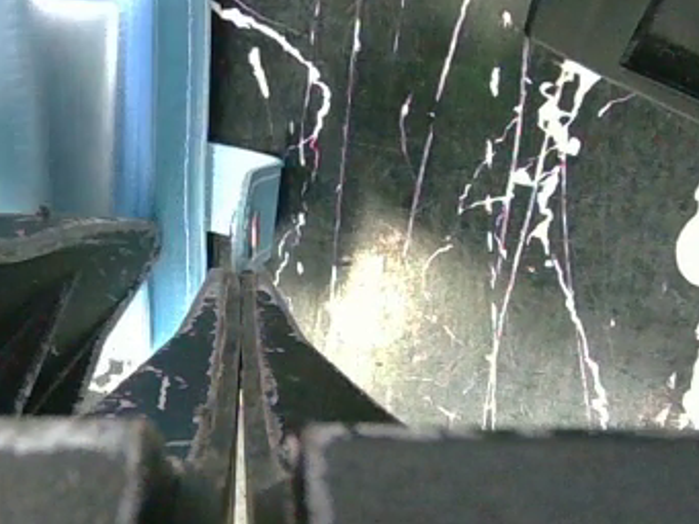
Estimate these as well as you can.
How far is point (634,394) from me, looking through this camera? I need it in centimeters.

16.7 centimeters.

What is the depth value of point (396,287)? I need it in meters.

0.179 meters.

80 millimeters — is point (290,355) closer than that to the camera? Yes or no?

No.

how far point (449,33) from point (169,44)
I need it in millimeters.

60 millimeters.

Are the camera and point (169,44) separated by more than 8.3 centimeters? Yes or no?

Yes.

